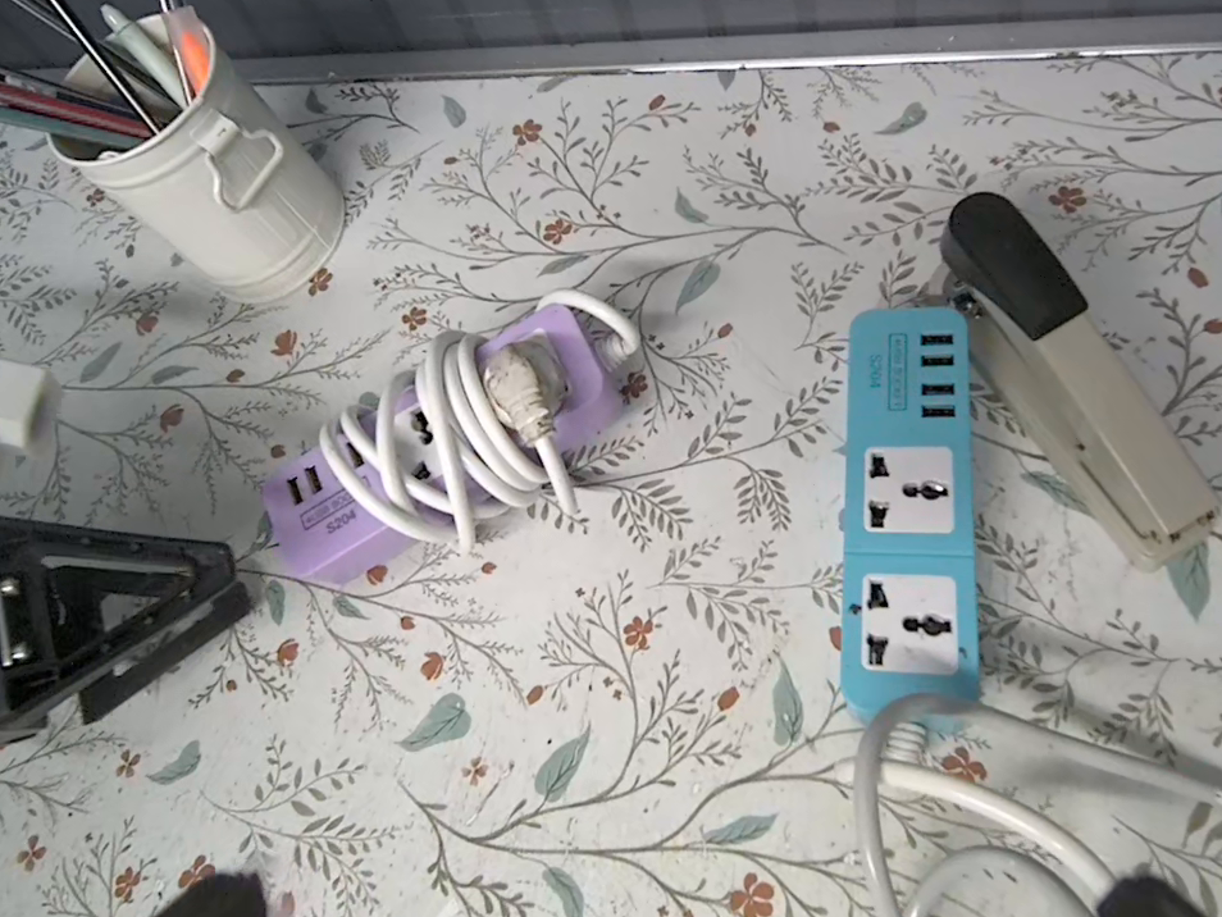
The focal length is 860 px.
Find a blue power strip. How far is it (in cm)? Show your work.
Location: (911, 446)
Edge pixels: (845, 515), (974, 510)
Size in pixels = sqrt((974 - 845)^2 + (515 - 510)^2) = 129 px
Physical size ≈ 4.9 cm
Depth = focal length * physical size / size in pixels = 860 * 4.9 / 129 = 32.7 cm
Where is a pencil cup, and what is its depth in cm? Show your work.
Location: (219, 185)
Edge pixels: (154, 230), (281, 121)
Size in pixels = sqrt((281 - 154)^2 + (230 - 121)^2) = 167 px
Physical size ≈ 8.2 cm
Depth = focal length * physical size / size in pixels = 860 * 8.2 / 167 = 42.2 cm
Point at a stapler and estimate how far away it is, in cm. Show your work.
Location: (1048, 361)
Edge pixels: (1015, 414), (1111, 350)
Size in pixels = sqrt((1111 - 1015)^2 + (414 - 350)^2) = 115 px
Physical size ≈ 4.8 cm
Depth = focal length * physical size / size in pixels = 860 * 4.8 / 115 = 35.9 cm
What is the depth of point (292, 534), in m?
0.378
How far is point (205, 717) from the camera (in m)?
0.406
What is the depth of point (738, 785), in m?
0.338
